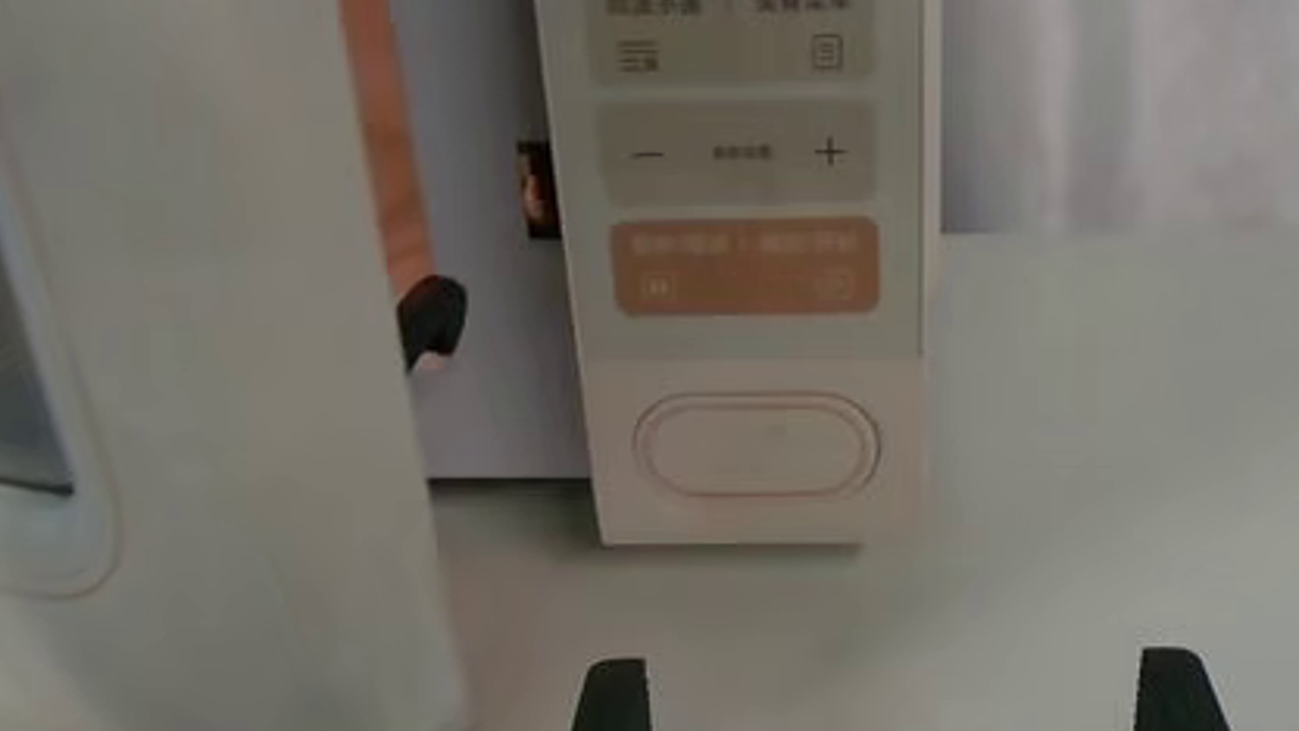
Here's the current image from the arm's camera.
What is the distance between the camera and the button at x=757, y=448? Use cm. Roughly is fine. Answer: Estimated at 29 cm.
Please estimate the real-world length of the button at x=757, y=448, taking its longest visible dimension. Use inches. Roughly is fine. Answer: around 2 in
